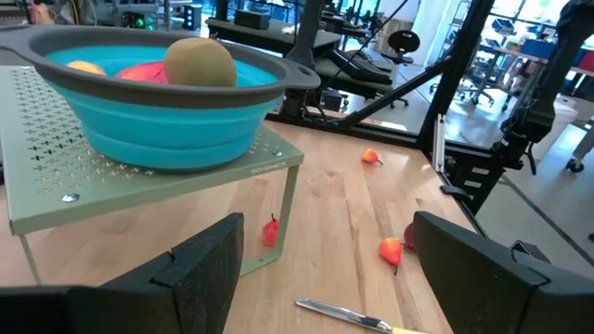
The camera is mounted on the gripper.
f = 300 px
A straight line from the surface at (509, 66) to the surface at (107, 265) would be 596 centimeters long.
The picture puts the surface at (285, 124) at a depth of 78 centimeters.
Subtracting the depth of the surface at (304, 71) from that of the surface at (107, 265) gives 5 centimeters.
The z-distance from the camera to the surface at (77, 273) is 31 centimeters.
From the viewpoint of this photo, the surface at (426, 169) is 71 centimeters away.
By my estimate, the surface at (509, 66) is 476 centimeters from the camera.
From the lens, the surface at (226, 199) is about 47 centimeters away.
